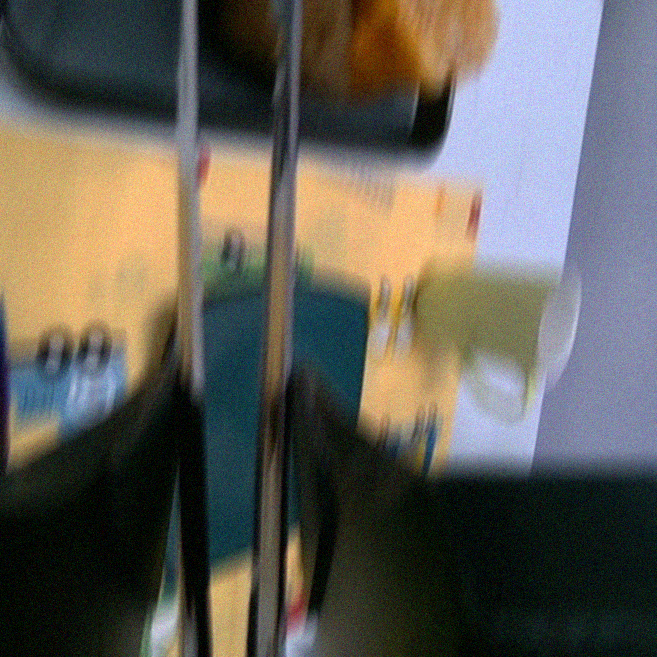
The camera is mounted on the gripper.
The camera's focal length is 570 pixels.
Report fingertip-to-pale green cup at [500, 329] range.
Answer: 34.2 cm.
